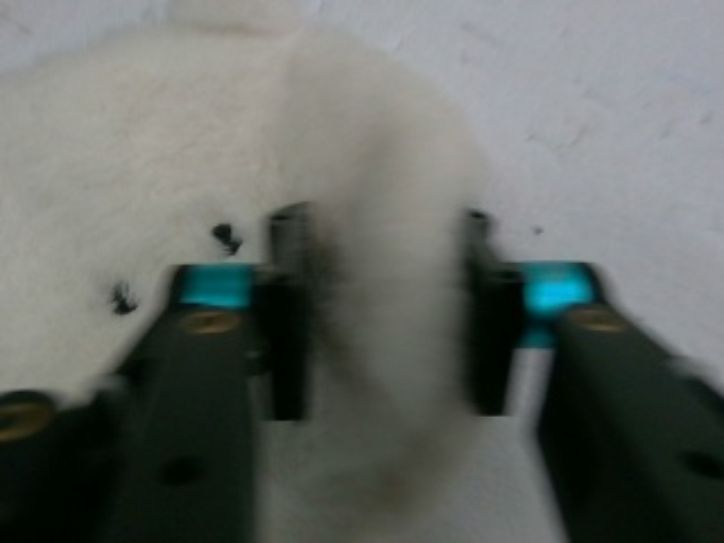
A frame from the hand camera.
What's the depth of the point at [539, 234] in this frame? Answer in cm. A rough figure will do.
Roughly 12 cm.
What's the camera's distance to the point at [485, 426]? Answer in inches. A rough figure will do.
Close to 4 in.
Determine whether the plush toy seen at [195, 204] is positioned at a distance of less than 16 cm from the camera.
Yes.
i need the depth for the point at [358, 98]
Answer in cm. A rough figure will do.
12 cm.
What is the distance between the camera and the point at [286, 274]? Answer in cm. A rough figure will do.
Estimated at 9 cm.
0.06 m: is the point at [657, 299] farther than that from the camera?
Yes.
